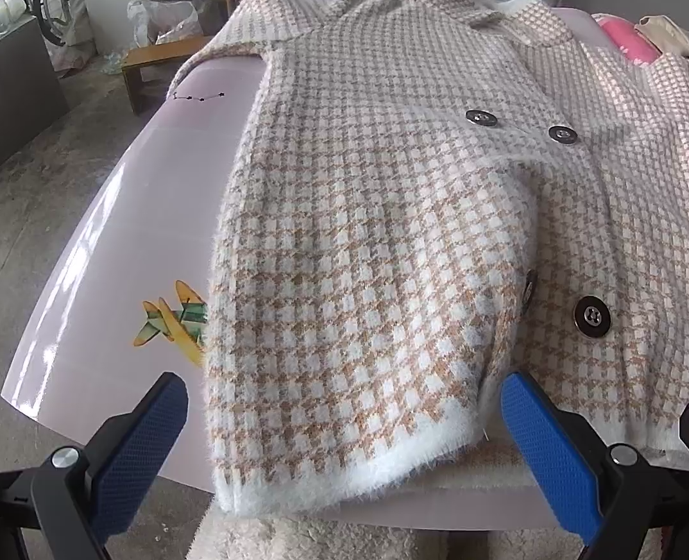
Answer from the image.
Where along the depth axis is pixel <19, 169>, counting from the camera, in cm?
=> 92.0
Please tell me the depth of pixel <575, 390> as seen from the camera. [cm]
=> 18.9
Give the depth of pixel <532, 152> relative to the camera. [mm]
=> 270
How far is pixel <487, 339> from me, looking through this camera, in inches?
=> 6.6
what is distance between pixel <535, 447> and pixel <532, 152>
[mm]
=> 252
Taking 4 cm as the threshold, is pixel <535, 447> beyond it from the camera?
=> Yes
